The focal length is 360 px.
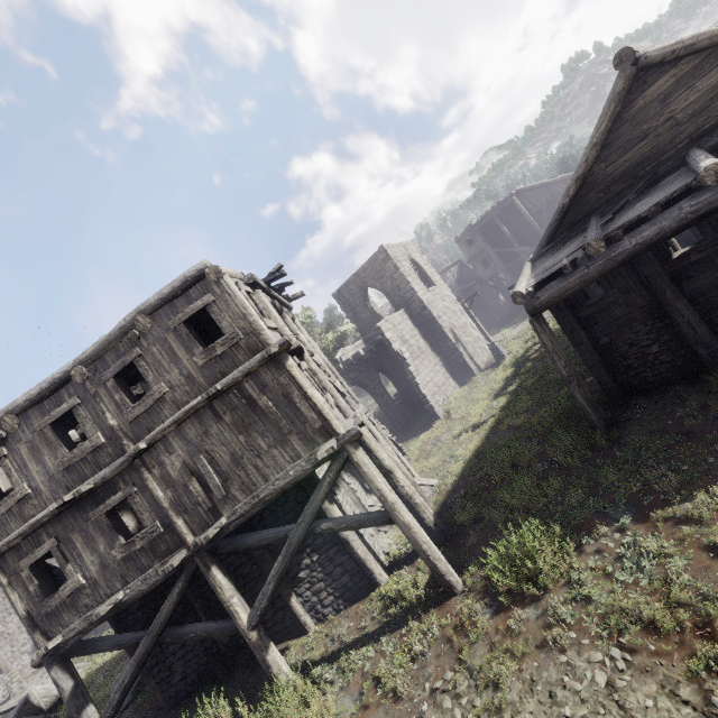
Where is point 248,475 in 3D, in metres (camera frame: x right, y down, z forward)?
(-2.77, 2.91, 9.01)

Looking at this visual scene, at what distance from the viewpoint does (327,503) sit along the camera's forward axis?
432 inches

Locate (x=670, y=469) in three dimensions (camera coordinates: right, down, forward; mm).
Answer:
(6721, 2386, 7750)

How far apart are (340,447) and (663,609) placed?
6.33 m

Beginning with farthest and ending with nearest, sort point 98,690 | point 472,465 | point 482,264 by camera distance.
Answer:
point 482,264 > point 98,690 > point 472,465

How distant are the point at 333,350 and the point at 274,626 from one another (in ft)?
65.4

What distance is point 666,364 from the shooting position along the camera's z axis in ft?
34.7

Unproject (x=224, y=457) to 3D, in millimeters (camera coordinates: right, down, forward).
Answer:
(-3378, 2474, 9047)

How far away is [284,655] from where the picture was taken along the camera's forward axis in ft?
33.8

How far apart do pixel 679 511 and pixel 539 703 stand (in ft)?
14.0

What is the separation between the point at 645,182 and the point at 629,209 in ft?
2.47

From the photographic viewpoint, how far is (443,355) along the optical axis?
25875 mm

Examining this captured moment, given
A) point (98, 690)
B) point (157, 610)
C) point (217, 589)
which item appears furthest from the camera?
point (98, 690)

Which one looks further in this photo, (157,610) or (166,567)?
(157,610)

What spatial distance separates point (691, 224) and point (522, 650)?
29.6ft

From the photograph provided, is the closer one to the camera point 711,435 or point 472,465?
point 711,435

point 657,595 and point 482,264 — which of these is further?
point 482,264

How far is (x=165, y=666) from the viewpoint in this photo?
11031 mm

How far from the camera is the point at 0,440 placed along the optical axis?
933 centimetres

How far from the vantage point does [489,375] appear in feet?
78.5

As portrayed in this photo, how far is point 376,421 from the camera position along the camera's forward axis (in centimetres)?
1638

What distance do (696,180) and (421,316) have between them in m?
18.6

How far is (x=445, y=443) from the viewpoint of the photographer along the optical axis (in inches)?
731
